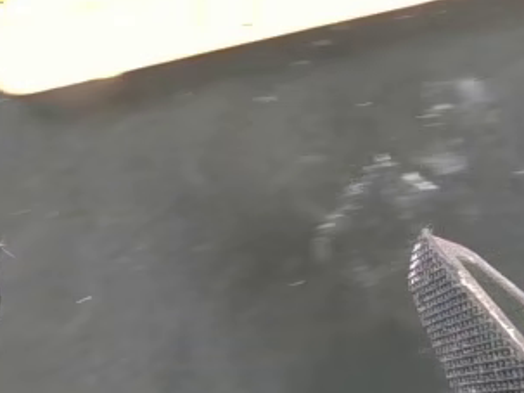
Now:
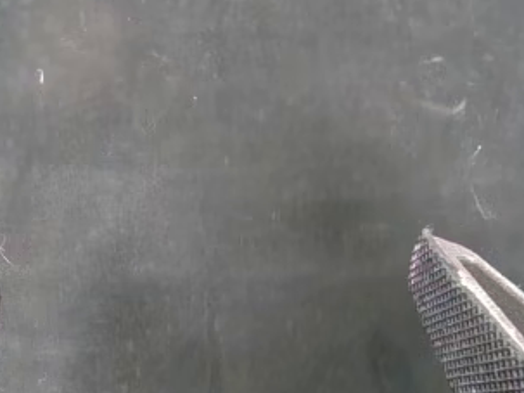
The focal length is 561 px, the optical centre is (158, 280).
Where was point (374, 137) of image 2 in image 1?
out of view
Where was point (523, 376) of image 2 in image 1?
on the gripper
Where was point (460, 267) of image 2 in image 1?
on the gripper
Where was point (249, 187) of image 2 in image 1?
out of view
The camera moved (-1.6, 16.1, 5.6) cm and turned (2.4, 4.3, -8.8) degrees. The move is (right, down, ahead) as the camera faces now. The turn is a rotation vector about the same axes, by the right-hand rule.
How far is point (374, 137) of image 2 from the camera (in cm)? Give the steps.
In image 1: out of view, so can't triangulate
Depth by eye ~ 21.8 cm
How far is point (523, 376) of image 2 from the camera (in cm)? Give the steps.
In image 1: it moves with the camera, so can't triangulate
Depth by eye ~ 8.8 cm
